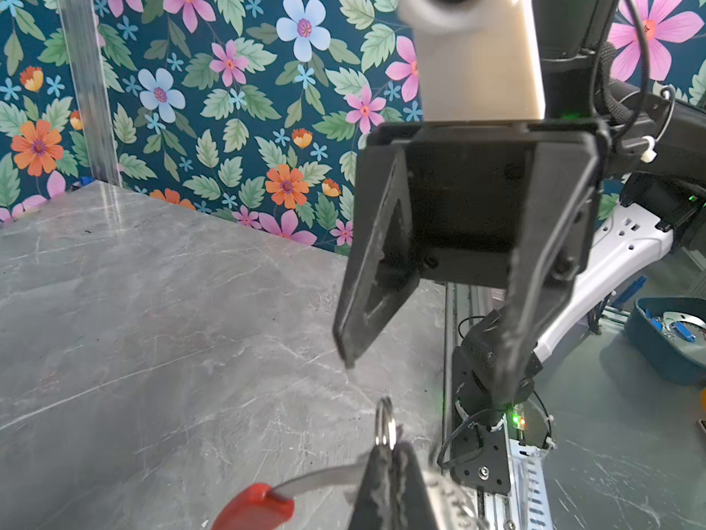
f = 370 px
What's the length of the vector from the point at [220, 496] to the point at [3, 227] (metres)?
around 0.539m

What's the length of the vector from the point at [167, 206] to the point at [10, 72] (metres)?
around 0.271m

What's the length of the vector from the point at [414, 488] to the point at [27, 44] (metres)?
around 0.829m

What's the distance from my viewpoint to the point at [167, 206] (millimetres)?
around 749mm

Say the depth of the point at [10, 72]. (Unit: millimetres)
around 614mm

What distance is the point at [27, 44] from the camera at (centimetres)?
around 62.4cm

